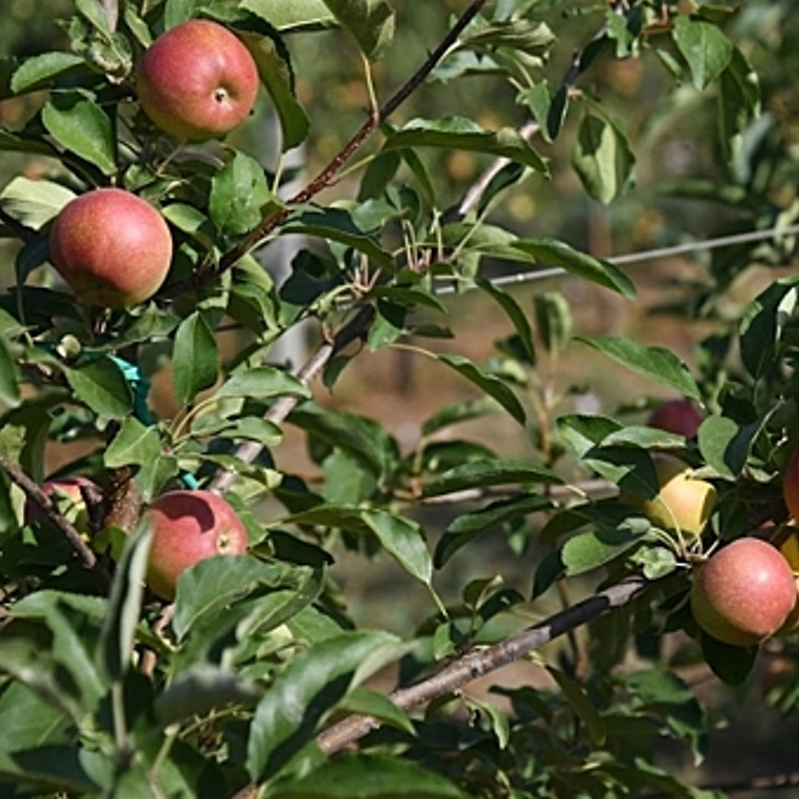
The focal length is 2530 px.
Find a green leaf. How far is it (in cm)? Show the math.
Pixel: (465, 140)
Opposite edges: (392, 130), (545, 161)
Span in the image = sqrt((545 - 392)**2 + (161 - 130)**2) = 156 px
Actual span ~ 9.3 cm
Distance = focal length * actual span / span in the image = 2530 * 9.3 / 156 = 150.8 cm
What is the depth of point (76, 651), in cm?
122.4
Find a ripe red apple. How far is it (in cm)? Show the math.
Pixel: (196, 81)
Opposite edges: (140, 97), (255, 64)
Span in the image = sqrt((255 - 140)**2 + (97 - 64)**2) = 120 px
Actual span ~ 6.9 cm
Distance = focal length * actual span / span in the image = 2530 * 6.9 / 120 = 145.5 cm
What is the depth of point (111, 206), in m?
1.440
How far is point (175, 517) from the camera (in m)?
1.442
